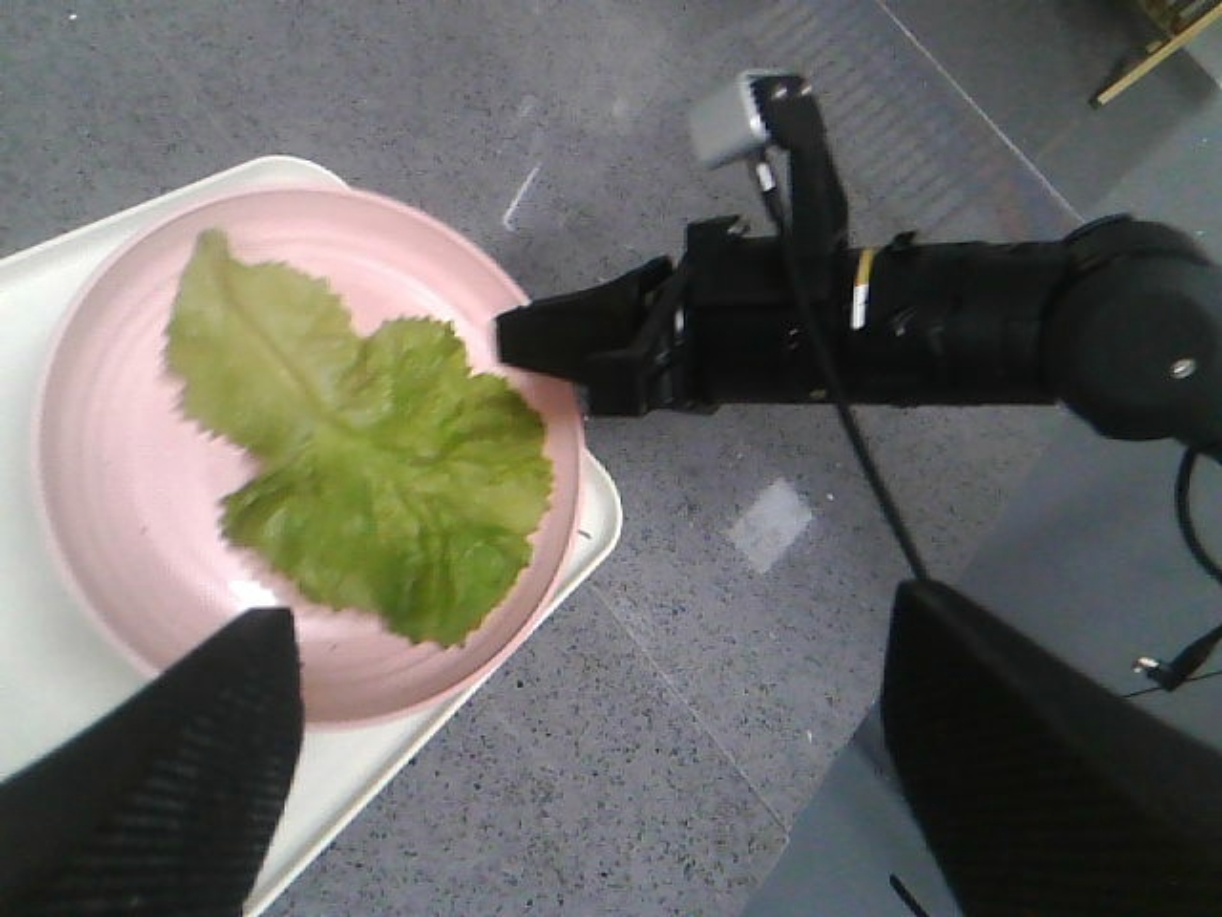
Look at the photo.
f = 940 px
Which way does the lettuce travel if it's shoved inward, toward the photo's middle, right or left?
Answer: Right
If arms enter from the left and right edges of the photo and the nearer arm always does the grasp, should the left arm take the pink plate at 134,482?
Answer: Yes
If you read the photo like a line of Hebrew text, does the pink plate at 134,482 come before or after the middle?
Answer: After
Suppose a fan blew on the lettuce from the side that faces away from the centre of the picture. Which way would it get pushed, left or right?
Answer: Right
